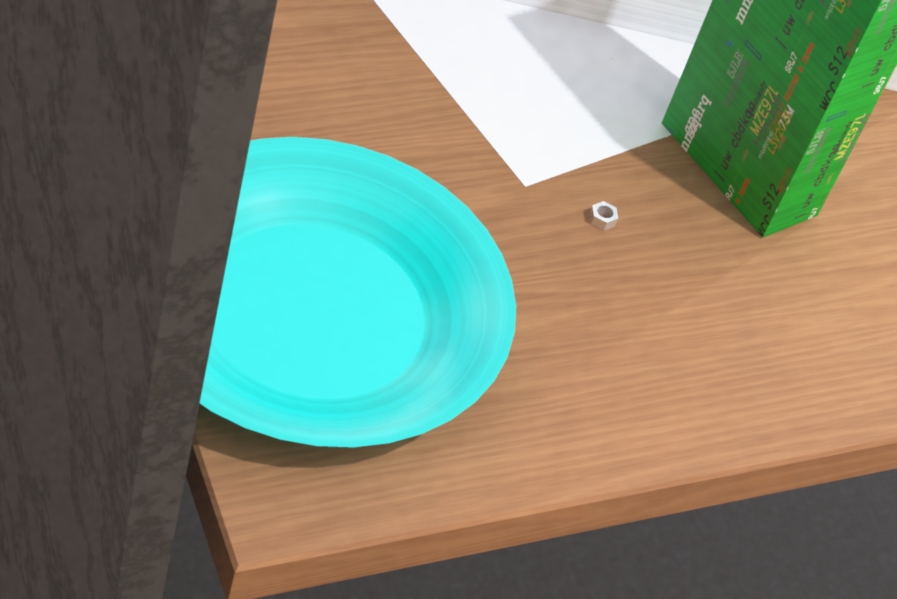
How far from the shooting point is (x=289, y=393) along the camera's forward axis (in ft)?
2.941

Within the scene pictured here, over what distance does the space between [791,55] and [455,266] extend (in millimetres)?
196

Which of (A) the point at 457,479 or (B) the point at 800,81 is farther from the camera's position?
(B) the point at 800,81

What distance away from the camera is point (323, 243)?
959mm

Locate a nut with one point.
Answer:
(605, 211)

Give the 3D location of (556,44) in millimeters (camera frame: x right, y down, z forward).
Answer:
(60, -142, 1095)

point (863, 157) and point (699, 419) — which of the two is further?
point (863, 157)

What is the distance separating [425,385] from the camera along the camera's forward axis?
90.8 centimetres

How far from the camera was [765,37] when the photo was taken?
0.979 m

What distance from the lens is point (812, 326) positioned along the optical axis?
0.999m

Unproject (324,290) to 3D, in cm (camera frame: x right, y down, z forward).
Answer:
(-5.9, -0.5, 94.0)

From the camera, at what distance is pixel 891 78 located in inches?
44.30

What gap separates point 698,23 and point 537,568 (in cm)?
71.9

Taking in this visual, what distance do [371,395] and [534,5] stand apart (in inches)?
12.06

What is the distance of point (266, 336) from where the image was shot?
3.001 ft

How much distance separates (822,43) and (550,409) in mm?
220

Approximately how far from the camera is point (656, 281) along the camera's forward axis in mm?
996

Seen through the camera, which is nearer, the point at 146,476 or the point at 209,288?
the point at 209,288
